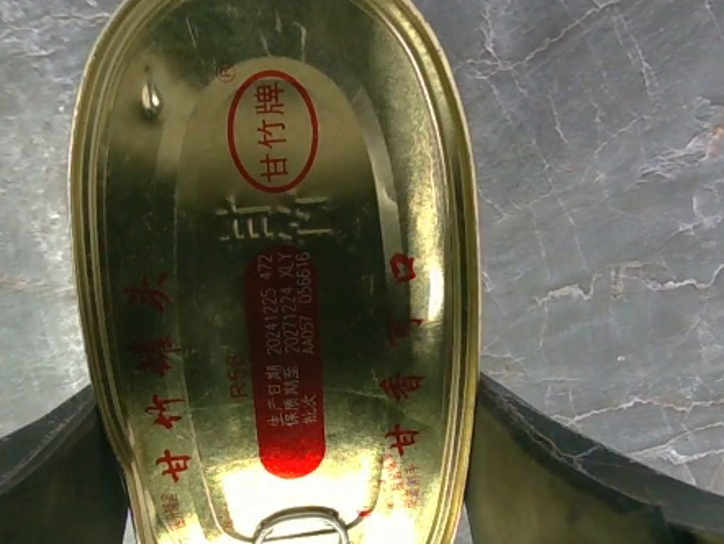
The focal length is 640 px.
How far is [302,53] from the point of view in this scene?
0.344ft

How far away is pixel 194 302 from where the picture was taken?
0.11 m

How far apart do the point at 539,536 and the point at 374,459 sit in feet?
0.11

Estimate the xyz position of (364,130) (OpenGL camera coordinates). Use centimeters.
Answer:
(0.0, 2.3, -10.9)

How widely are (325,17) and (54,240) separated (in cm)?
10.3

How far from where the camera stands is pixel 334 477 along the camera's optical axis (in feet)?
0.38

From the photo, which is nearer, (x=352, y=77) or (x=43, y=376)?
(x=352, y=77)

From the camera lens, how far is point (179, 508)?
11.2 cm

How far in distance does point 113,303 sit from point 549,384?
0.14 meters

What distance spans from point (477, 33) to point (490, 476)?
10.6 cm

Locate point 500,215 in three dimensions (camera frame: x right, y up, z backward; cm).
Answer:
(3.7, 1.5, -17.8)

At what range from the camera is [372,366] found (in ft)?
0.37

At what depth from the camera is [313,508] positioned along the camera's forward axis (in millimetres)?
116

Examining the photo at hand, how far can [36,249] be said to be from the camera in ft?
0.55

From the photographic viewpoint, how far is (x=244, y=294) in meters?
0.11

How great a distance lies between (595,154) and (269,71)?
104mm

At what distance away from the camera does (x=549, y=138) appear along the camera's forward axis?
173mm

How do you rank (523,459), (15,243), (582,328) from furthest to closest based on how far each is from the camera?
(582,328), (15,243), (523,459)

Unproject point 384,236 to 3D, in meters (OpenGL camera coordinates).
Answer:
(0.004, 0.006, -0.112)

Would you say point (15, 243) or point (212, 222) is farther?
point (15, 243)

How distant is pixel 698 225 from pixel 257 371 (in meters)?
0.14

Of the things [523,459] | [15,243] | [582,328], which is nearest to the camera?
[523,459]

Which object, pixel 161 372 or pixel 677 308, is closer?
pixel 161 372
